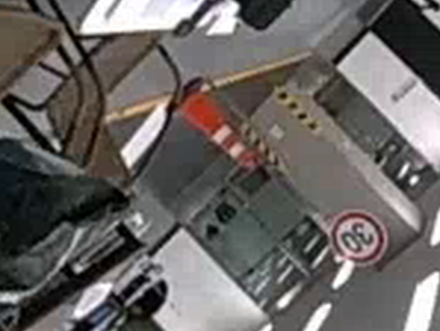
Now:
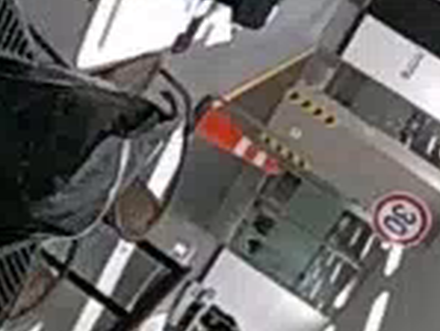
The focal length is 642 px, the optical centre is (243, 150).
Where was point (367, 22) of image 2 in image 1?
[368, 39]
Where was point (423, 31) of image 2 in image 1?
[421, 59]
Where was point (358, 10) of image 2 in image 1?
[362, 26]
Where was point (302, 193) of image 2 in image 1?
[269, 190]
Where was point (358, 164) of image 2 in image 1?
[330, 174]
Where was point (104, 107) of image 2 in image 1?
moved
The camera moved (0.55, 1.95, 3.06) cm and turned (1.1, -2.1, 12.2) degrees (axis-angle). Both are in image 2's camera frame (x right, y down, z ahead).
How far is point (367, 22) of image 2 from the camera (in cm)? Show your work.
Match in image 1: (368, 39)
Lens distortion: small
Corrected for the turn = (368, 39) rotated by (-1.1, 2.1, -12.2) degrees = (367, 24)
Parallax in y = 24 - 22 = 2 px, too small to triangulate
Depth by eye ~ 862.2 cm
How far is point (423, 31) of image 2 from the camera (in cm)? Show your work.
Match in image 1: (421, 59)
Lens distortion: small
Corrected for the turn = (421, 59) rotated by (-1.1, 2.1, -12.2) degrees = (424, 32)
Parallax in x = 424 - 423 = 1 px, too small to triangulate
Depth by eye ~ 842.6 cm
